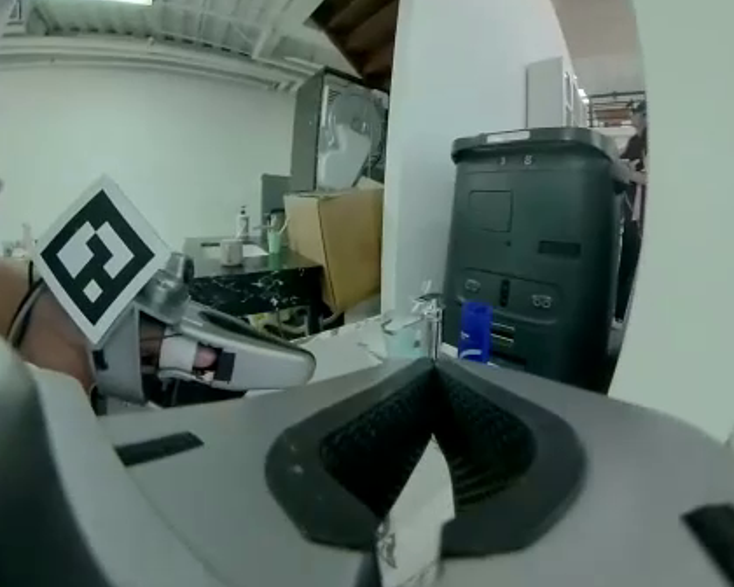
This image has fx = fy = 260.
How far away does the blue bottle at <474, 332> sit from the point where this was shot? about 39.1 cm
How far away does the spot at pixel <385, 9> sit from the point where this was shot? about 129.5 cm
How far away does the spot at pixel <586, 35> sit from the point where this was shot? about 207.1 cm
